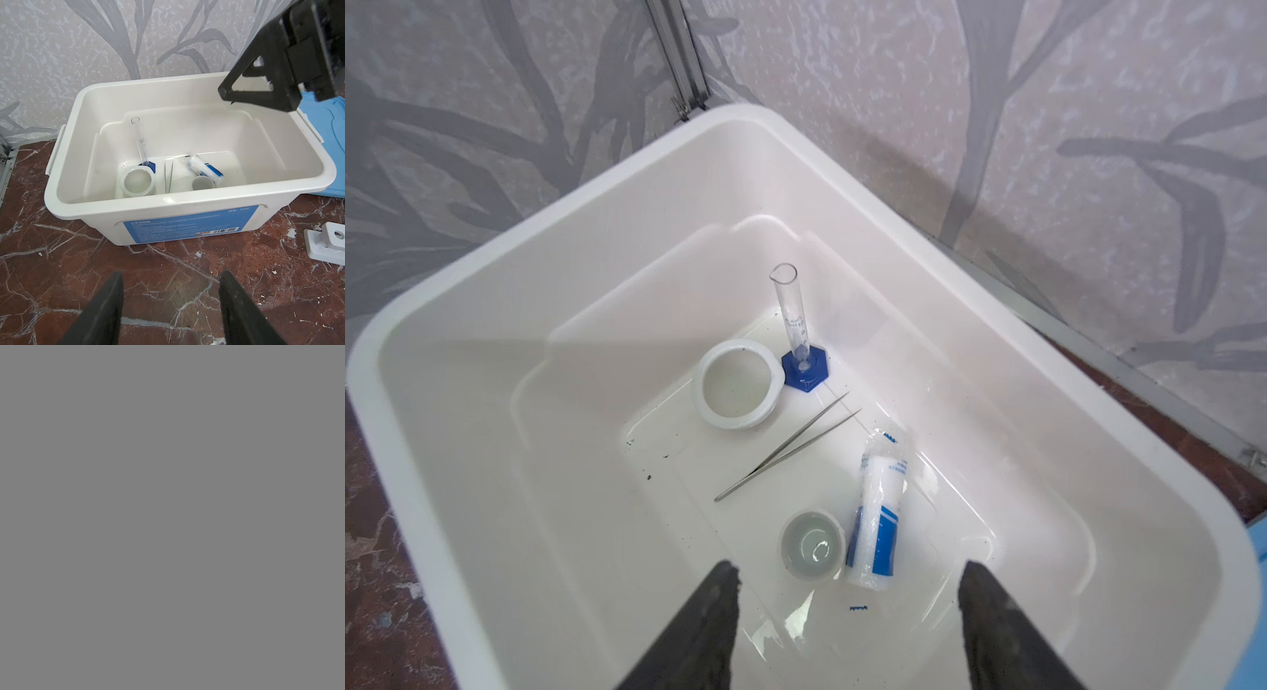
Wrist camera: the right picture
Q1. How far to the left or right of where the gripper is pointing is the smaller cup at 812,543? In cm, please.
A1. From here, 2.1 cm to the left.

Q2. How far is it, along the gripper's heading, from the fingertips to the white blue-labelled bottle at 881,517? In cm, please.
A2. 13.6 cm from the fingertips.

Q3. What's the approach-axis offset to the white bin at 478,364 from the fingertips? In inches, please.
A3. That'd be 5.1 in.

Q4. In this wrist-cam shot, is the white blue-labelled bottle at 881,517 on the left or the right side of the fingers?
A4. Going by the photo, right.

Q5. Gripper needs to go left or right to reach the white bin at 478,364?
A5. I'd say left.

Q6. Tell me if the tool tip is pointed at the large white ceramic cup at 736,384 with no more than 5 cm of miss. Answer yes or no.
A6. No

